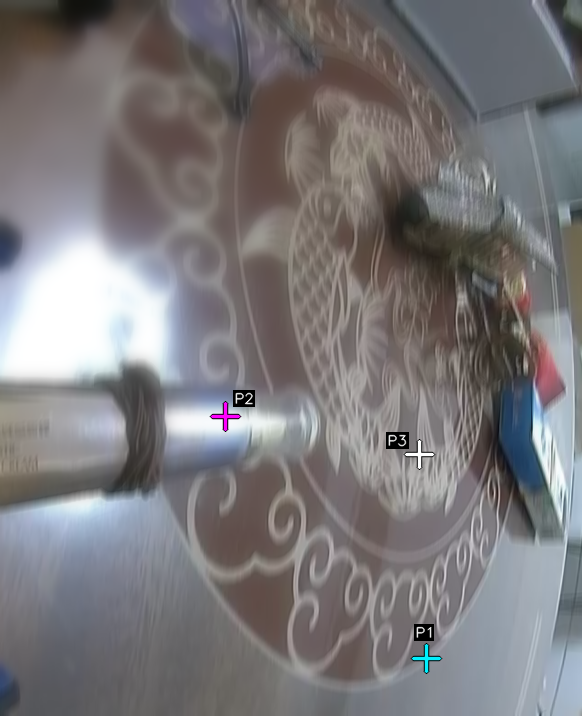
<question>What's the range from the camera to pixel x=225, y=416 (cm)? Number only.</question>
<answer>13</answer>
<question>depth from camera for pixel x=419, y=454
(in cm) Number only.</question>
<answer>25</answer>
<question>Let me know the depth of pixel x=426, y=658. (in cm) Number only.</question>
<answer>24</answer>
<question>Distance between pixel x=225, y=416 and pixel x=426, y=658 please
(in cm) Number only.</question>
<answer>19</answer>
